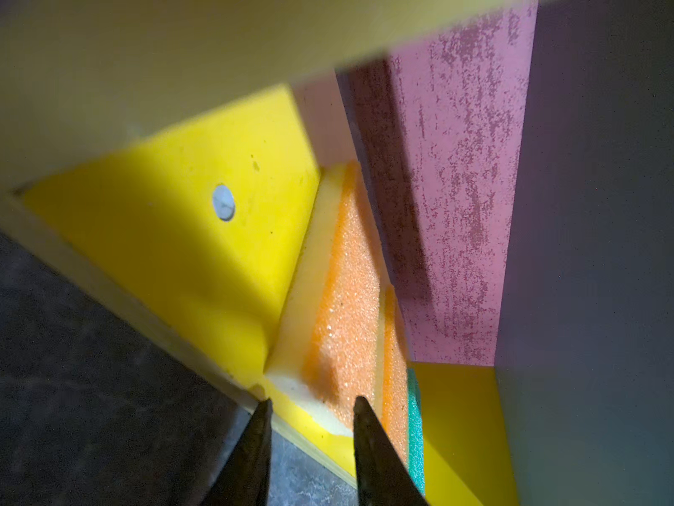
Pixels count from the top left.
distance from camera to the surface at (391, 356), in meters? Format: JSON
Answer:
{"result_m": 0.206}
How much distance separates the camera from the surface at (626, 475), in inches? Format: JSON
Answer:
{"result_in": 5.9}
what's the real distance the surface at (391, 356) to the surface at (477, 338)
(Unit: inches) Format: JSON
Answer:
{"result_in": 19.1}
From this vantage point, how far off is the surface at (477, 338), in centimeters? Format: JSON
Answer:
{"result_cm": 61.3}
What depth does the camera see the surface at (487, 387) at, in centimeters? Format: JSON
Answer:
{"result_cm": 43.8}
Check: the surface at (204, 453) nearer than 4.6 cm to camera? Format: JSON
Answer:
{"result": false}
